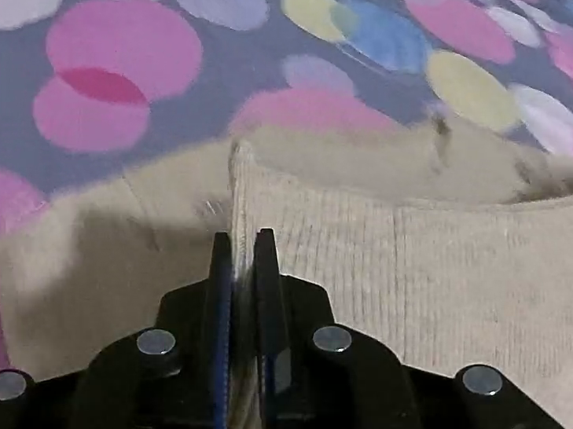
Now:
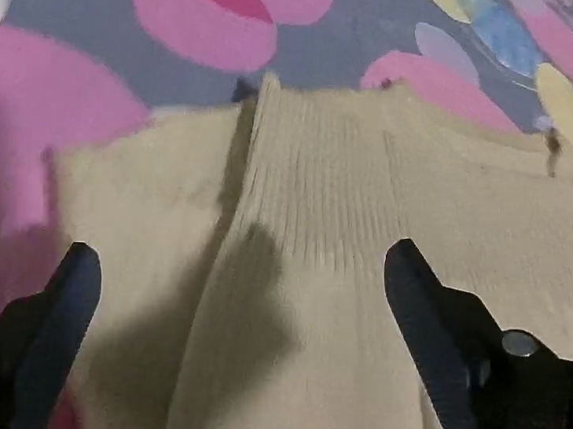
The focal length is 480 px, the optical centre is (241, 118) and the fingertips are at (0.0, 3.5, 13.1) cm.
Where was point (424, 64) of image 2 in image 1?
[293, 95]
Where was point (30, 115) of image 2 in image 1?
out of view
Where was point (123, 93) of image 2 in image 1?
[32, 193]
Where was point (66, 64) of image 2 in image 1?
out of view
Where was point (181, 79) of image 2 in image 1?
[75, 170]
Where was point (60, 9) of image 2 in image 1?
out of view
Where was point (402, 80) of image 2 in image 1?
[264, 120]
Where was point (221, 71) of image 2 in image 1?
[104, 154]
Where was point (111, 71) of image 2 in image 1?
[22, 178]
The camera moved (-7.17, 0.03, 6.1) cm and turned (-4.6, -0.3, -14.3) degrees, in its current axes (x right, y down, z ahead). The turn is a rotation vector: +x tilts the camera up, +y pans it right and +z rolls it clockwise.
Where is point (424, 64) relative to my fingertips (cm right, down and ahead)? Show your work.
Match in image 1: (293, 95)
Lens distortion: too large to triangulate
Depth ≈ 29.4 cm
Right of the camera ≈ 11.9 cm
Down from the camera ≈ -3.6 cm
From the fingertips = (right, down, depth) - fingertips = (11.9, -3.6, 29.4) - (0.0, 3.5, 13.1) = (11.9, -7.1, 16.3) cm
Between the fingers? no
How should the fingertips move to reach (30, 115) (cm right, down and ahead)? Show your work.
Match in image 1: out of view, so can't triangulate
Depth ≈ 15.9 cm
Right of the camera ≈ -7.5 cm
Down from the camera ≈ -0.1 cm
From the fingertips = (right, down, depth) - fingertips = (-7.5, -0.1, 15.9) - (0.0, 3.5, 13.1) = (-7.5, -3.6, 2.8) cm
Between the fingers? no
